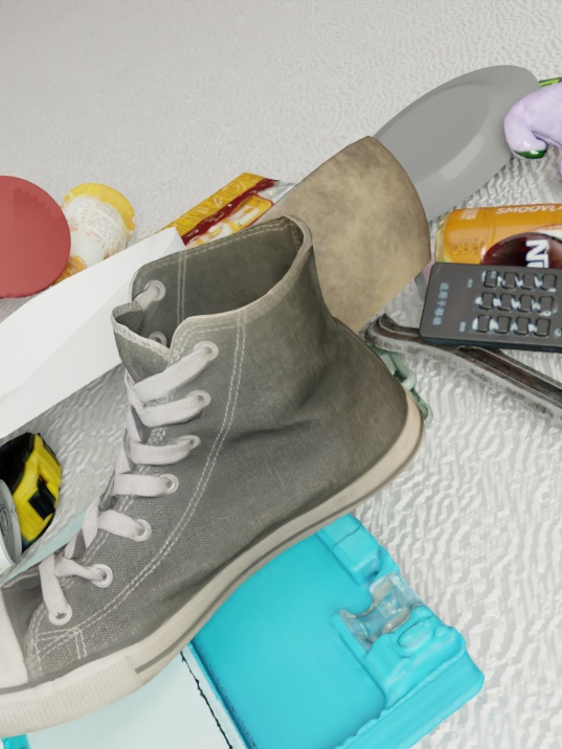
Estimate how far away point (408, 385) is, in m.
0.507
